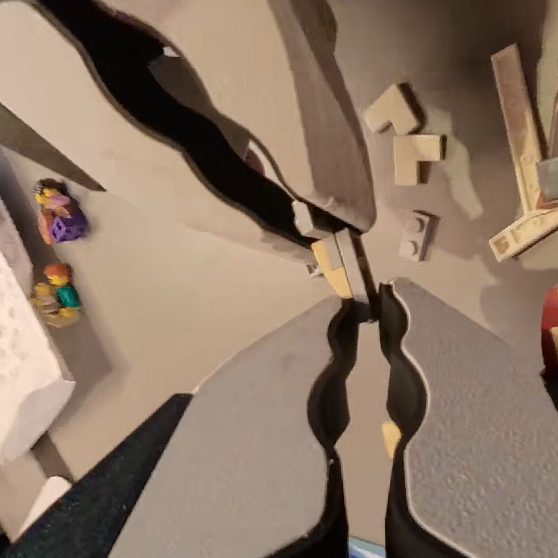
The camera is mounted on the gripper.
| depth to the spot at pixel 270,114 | 121 mm |
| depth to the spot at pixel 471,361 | 96 mm |
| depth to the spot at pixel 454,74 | 175 mm |
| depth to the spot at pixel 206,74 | 121 mm |
